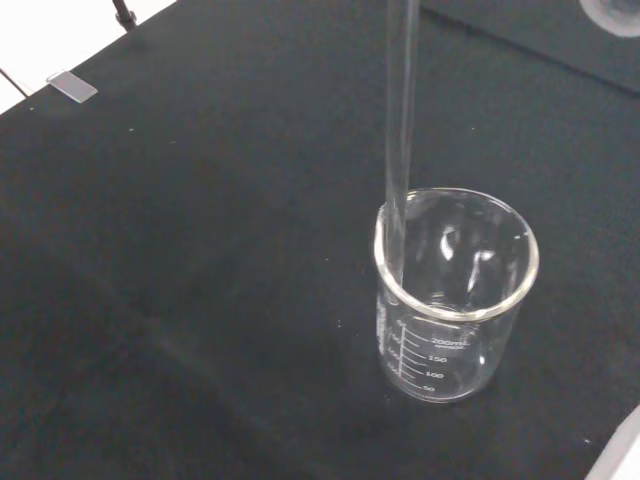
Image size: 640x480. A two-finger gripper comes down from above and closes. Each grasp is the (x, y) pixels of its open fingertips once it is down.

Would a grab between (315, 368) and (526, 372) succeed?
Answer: No

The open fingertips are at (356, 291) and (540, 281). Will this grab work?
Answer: Yes

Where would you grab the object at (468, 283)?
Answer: [[352, 260], [545, 302]]

